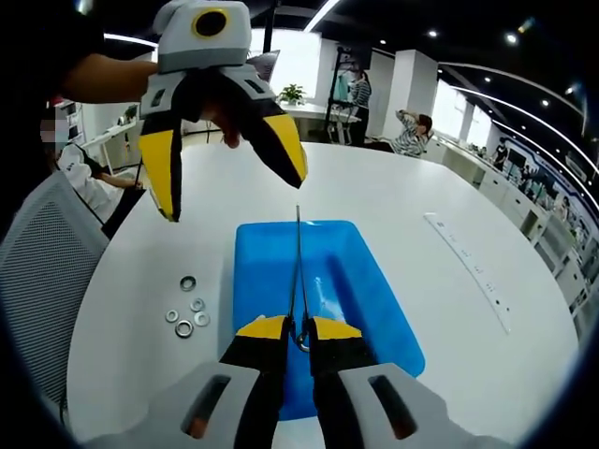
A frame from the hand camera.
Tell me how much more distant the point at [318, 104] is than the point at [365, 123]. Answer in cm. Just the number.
148.9
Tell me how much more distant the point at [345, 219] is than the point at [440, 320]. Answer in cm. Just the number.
13.8
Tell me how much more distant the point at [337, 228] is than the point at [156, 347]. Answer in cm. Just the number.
9.1
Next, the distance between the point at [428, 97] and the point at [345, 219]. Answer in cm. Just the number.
451.4
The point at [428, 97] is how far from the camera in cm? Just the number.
280.6
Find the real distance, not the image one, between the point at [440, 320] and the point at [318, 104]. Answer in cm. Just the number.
437.8
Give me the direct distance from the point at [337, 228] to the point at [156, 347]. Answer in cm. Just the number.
22.1
